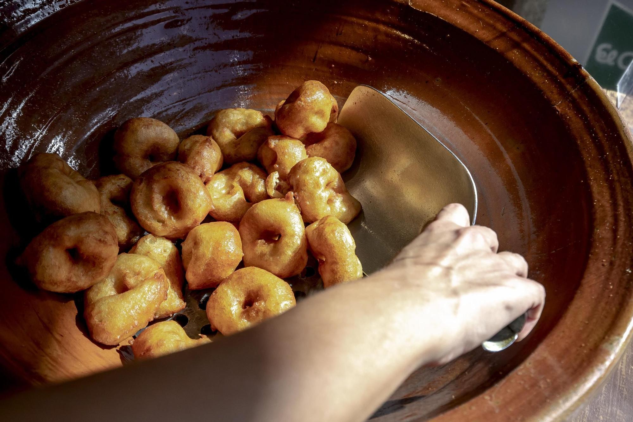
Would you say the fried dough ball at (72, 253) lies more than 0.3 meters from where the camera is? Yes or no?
Yes
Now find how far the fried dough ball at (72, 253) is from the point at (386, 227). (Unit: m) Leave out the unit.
0.290
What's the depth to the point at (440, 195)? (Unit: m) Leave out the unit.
0.524
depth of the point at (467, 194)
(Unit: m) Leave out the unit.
0.496
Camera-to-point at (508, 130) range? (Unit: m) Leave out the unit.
0.538
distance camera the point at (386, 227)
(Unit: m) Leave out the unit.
0.554
